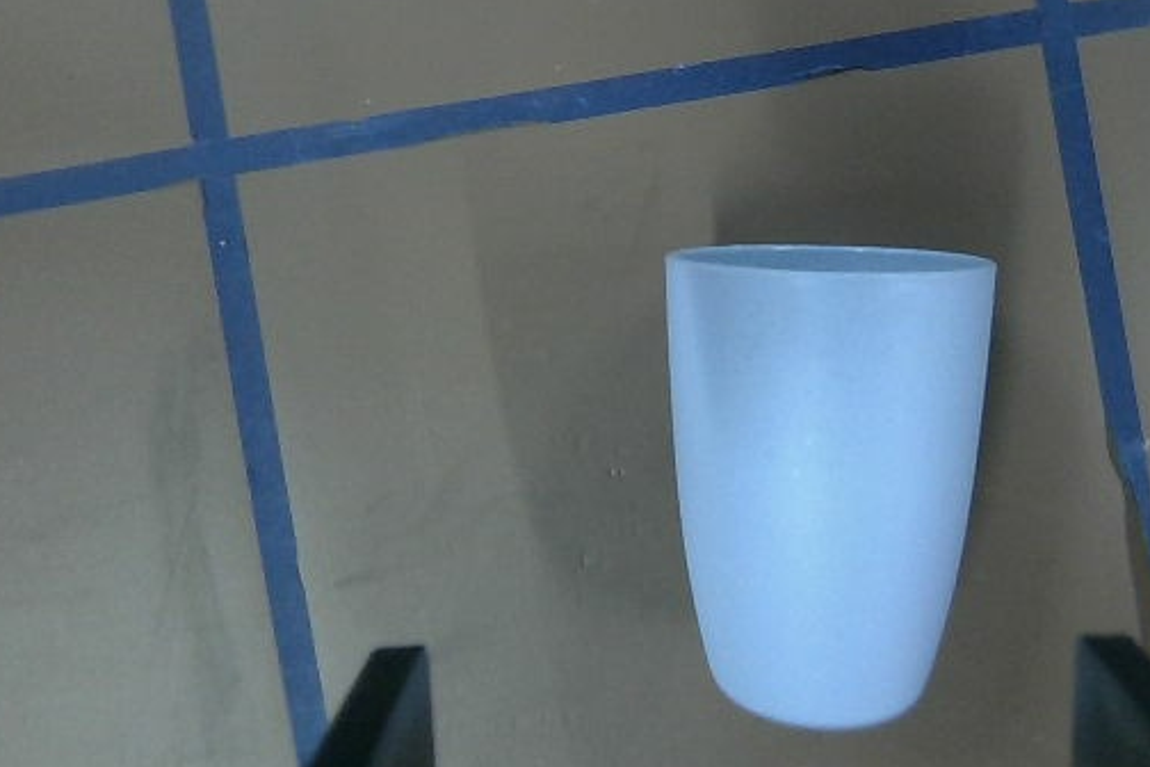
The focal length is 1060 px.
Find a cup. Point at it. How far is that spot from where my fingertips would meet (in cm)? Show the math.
Where the fingertips would meet: pixel (745, 666), depth ≈ 16.0 cm
Cup: pixel (827, 361), depth ≈ 22.4 cm
Forward = object depth - fingertip depth = 22.4 - 16.0 = 6.4 cm
Right of the fingertips ≈ 2.2 cm
Down from the fingertips ≈ -4.1 cm
Distance = √(forward² + right² + down²) = √(6.4² + 2.2² + (-4.1)²) = 7.9 cm
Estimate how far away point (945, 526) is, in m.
0.236
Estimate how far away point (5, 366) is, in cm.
28.2
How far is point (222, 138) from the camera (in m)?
0.284
